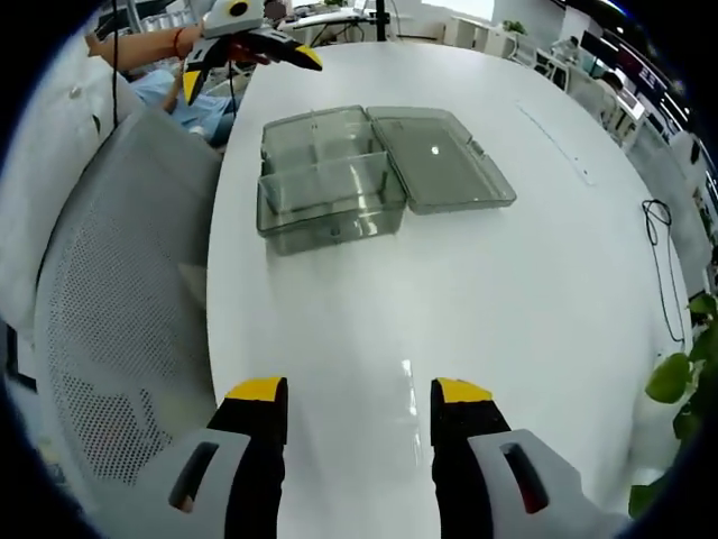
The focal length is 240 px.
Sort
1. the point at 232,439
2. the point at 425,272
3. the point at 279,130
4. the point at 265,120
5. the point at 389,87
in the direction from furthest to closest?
the point at 389,87, the point at 265,120, the point at 279,130, the point at 425,272, the point at 232,439

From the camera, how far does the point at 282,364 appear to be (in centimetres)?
16.7

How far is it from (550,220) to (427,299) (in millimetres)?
195

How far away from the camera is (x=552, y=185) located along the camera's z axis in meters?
0.23

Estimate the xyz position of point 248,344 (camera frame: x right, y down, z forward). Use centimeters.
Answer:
(-9.1, 5.7, 17.3)

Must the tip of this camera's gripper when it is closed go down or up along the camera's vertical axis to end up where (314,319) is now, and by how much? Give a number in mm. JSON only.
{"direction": "up", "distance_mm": 27}

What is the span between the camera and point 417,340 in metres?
0.17

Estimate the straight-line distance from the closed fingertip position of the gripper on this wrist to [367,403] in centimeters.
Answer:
4.4

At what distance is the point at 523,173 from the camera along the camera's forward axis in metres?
0.24

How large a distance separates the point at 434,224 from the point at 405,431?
0.587ft

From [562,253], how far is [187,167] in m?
0.46

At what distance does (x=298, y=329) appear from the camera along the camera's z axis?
178 mm

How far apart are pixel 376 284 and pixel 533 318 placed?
5.88 inches

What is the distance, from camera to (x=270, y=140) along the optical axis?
22.5 cm

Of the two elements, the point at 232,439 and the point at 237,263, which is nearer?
the point at 232,439

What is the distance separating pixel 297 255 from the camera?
20.2 centimetres

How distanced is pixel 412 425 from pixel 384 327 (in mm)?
79

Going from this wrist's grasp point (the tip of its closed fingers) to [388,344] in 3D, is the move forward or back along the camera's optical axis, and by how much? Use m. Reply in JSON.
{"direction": "forward", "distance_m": 0.046}

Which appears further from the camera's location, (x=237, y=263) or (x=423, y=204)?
(x=237, y=263)

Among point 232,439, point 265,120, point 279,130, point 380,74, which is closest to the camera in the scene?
point 232,439

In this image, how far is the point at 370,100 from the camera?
12.03 inches

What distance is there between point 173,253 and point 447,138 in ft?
1.07

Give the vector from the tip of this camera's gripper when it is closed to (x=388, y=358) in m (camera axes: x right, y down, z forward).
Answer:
(0.017, 0.000, 0.042)

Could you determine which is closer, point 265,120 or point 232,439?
point 232,439

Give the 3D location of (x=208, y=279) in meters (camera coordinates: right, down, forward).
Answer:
(-0.147, 0.004, 0.196)

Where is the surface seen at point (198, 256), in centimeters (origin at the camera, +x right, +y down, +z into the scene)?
(-17.8, -2.0, 21.7)

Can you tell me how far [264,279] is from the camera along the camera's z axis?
19.5 centimetres
